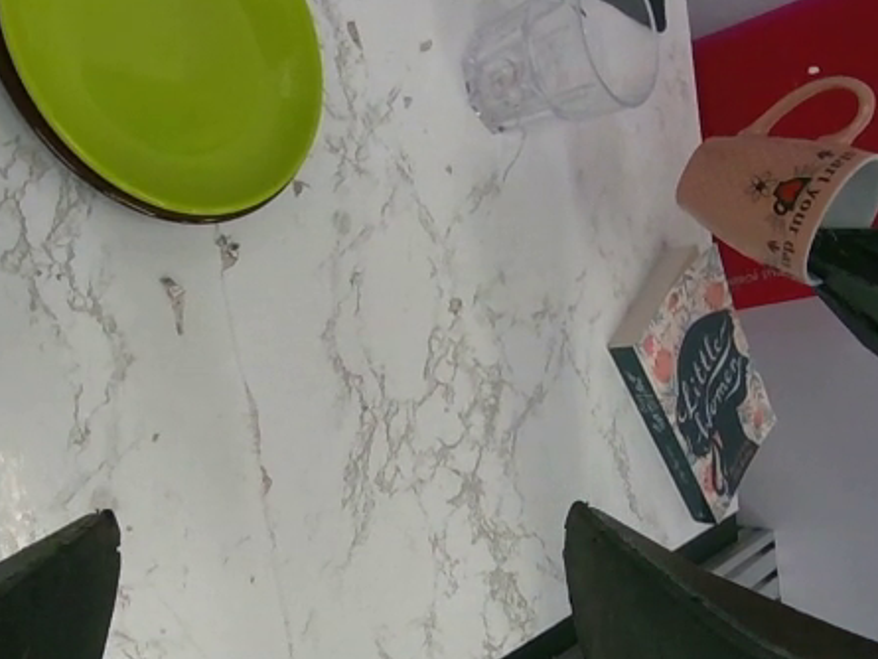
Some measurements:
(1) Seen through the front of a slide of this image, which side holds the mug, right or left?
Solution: right
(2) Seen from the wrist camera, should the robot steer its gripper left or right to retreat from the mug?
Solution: left
